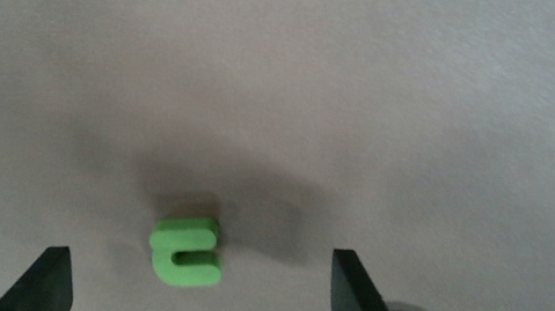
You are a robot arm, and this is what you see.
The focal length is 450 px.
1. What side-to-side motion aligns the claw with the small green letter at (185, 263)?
left by 0.6 cm
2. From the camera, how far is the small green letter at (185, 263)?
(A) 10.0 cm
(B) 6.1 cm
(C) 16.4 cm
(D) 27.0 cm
C
